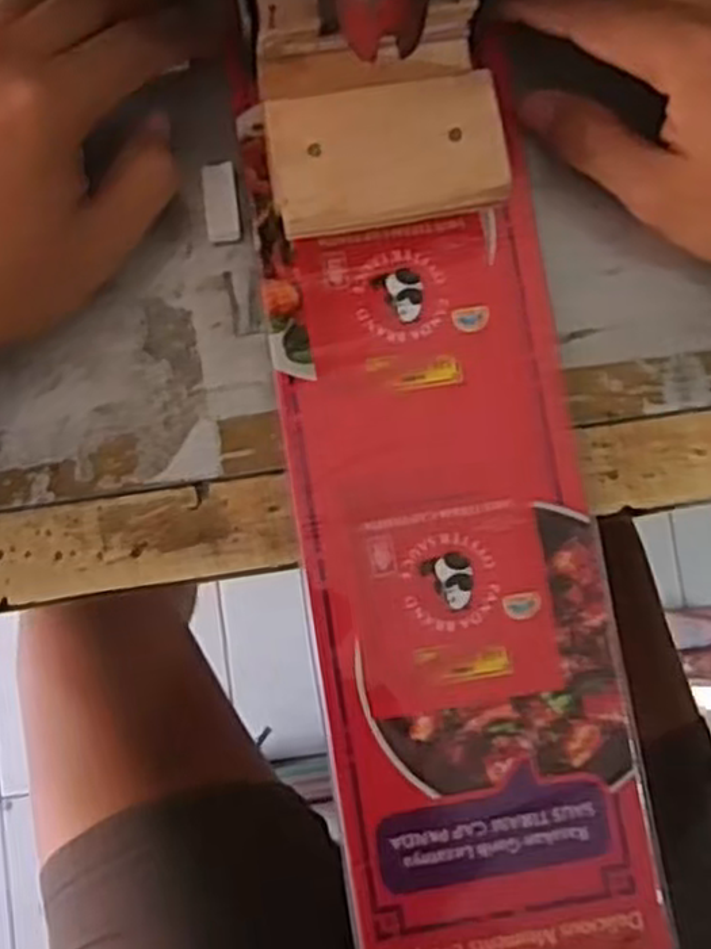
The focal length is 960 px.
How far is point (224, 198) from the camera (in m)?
0.356
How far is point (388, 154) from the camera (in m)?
0.328
